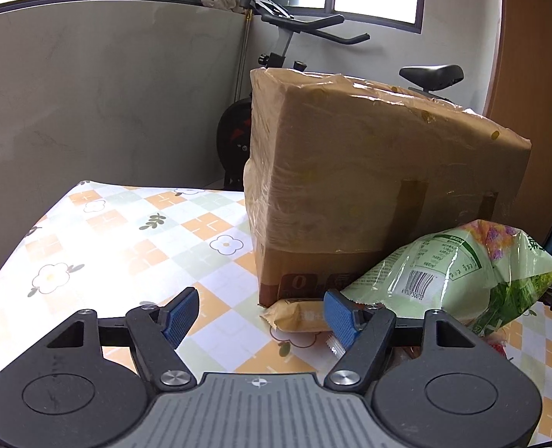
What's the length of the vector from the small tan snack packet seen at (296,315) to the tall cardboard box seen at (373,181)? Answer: around 11.8cm
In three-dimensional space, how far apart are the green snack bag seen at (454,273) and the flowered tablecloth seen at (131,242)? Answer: around 33.4cm
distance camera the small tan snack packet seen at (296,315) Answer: around 21.7cm
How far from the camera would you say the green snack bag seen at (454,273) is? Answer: around 13.5cm
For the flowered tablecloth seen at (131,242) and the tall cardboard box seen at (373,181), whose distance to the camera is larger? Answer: the flowered tablecloth
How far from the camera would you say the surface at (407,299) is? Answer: around 15.7cm
